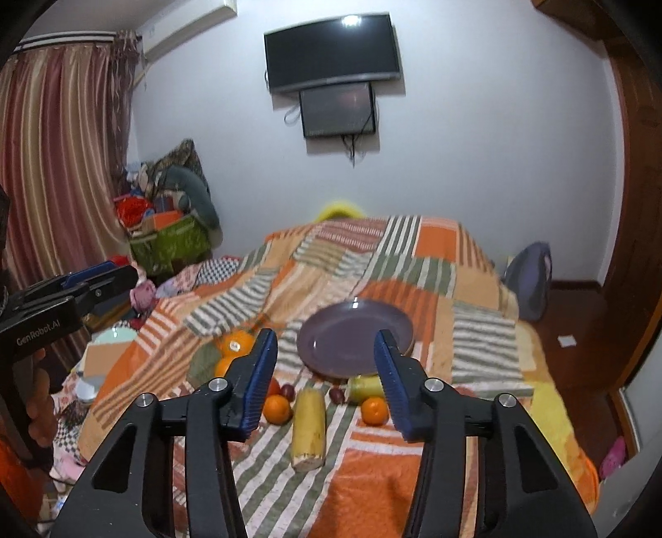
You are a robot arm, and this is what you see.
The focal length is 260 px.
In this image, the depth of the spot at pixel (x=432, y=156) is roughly 119.1 centimeters.
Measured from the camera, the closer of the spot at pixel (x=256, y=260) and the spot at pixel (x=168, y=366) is the spot at pixel (x=168, y=366).
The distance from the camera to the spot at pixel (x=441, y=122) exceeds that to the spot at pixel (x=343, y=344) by 67.7 centimeters.
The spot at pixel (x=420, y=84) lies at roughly 100.8 centimeters from the camera.
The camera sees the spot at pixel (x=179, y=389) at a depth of 32.9 centimeters.
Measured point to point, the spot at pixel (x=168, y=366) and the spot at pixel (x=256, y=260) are 42.1 centimeters apart.
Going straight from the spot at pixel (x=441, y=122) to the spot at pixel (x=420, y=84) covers 24.1 centimeters.
